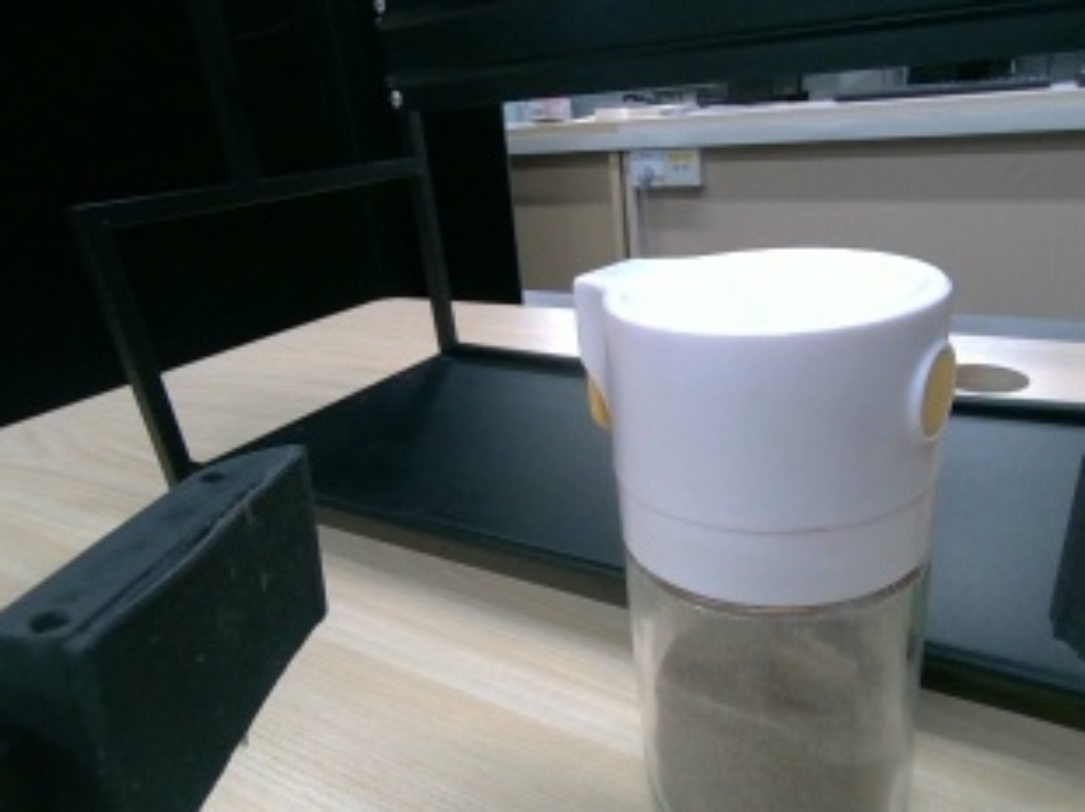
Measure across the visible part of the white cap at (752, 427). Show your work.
True size ≈ 5.5 cm
Endpoints: (614, 427), (939, 427)
Size in the image = 939 - 614 = 325 px
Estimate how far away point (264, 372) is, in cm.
53.5
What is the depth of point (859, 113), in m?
1.57
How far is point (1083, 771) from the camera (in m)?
0.19
